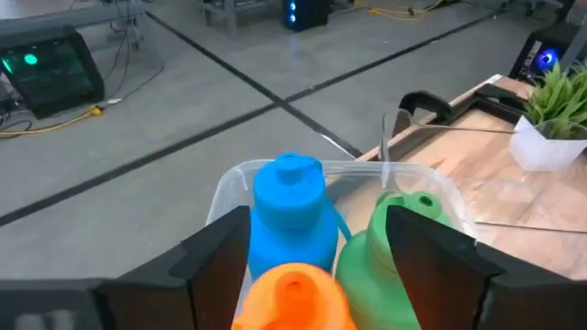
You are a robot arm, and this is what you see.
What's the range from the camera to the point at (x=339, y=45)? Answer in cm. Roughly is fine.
304 cm

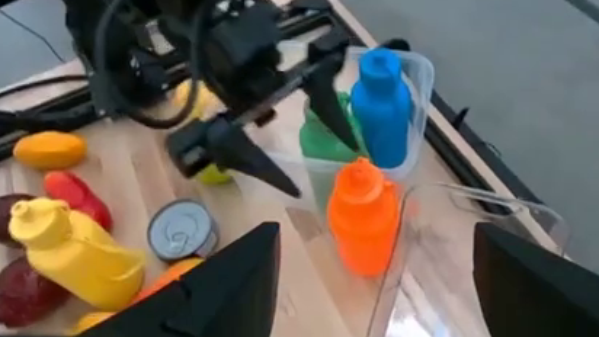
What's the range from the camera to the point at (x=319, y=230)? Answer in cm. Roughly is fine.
62 cm

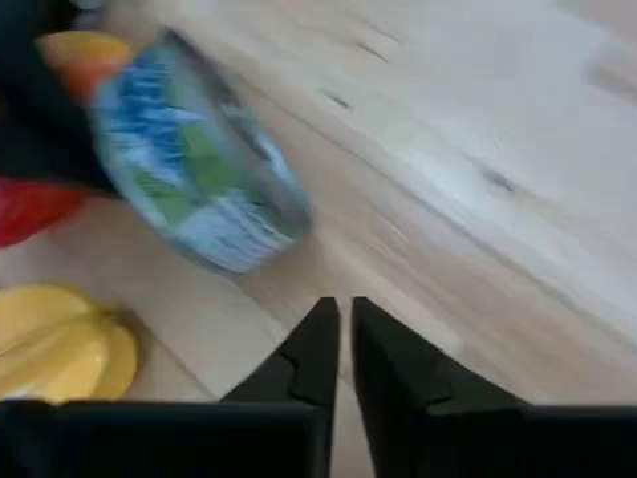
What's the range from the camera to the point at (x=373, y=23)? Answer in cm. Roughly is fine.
19 cm

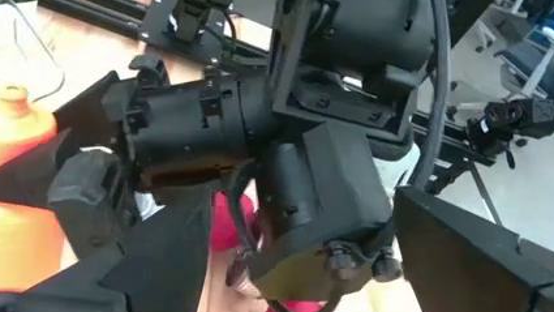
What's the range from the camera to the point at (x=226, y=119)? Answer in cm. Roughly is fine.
23 cm

